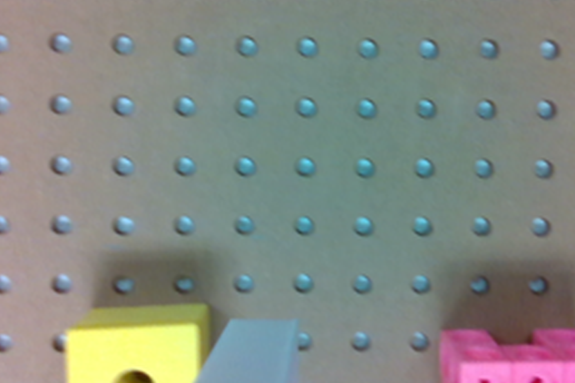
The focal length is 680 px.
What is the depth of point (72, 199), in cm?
28.9
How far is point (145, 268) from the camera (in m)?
0.291
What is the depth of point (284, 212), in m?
0.291
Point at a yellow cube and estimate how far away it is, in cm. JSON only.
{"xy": [134, 359], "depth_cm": 26.3}
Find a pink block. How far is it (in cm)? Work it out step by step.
Position in the image: (538, 370)
Opposite edges: (513, 379), (562, 379)
Span in pixels = 562 − 513 = 49 px
Actual span ≈ 1.9 cm
Distance = focal length × actual span ÷ span in pixels = 680 × 1.9 ÷ 49 = 26.4 cm
